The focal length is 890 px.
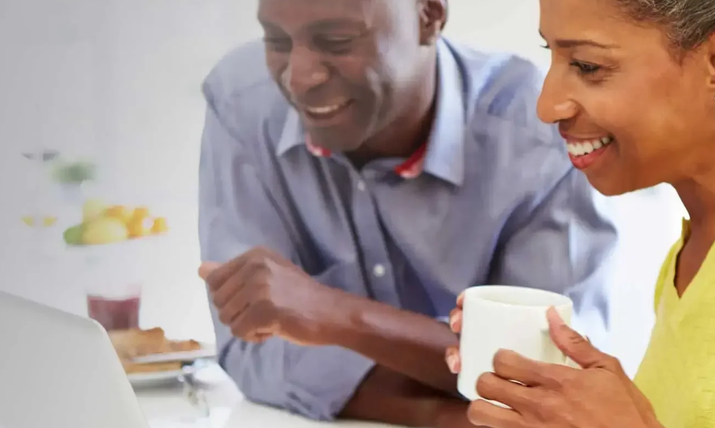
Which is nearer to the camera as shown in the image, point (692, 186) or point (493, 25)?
point (692, 186)

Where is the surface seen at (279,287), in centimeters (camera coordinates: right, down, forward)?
(-11, 10, 123)

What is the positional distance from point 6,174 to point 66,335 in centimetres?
41

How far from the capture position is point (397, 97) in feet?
3.97

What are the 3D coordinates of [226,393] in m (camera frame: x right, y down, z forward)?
(-0.18, 0.25, 1.26)

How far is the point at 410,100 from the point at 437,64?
0.21ft

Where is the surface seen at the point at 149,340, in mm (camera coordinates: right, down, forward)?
(-274, 168, 1179)

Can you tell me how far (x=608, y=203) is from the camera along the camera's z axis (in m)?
1.23

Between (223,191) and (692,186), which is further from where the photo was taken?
(223,191)

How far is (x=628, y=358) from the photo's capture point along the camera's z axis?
4.20ft

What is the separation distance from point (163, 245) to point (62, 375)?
1.46 feet

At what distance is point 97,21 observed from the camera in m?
1.08

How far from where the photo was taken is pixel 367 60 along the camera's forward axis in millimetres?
1172

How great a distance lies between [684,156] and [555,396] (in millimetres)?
302

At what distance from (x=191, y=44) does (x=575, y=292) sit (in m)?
0.62

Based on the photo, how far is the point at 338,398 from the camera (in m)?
1.25

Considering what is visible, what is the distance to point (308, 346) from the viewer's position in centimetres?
124

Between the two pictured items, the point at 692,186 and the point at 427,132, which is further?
the point at 427,132

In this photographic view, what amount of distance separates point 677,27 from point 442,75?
41cm

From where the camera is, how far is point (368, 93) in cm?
119

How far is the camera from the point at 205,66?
1.16m
